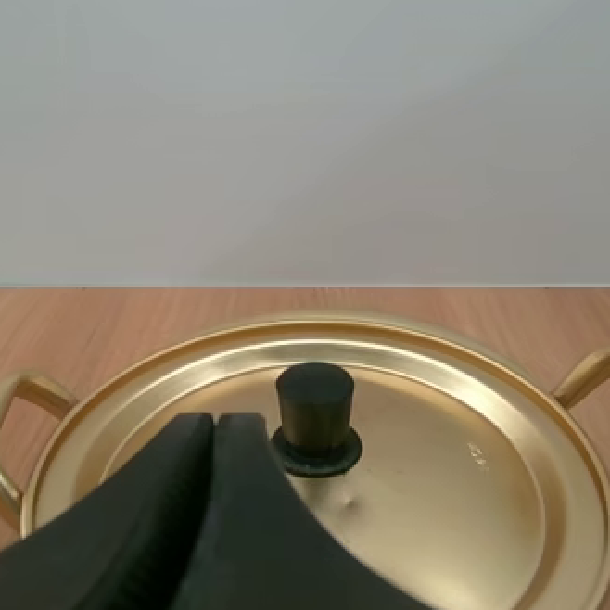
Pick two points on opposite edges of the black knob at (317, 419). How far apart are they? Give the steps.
Physical span ≈ 3.2 cm
Opposite edges: (317, 362), (317, 475)
Span in the image = 475 - 362 = 113 px
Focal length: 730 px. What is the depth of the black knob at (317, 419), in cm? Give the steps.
Depth = focal length × physical span / span in the image = 730 × 3.2 / 113 = 20.7 cm
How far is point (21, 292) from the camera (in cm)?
45.8
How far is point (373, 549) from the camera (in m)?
0.185
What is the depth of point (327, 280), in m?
0.449
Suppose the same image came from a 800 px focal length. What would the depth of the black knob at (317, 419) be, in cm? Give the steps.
Depth = focal length × physical span / span in the image = 800 × 3.2 / 113 = 22.7 cm
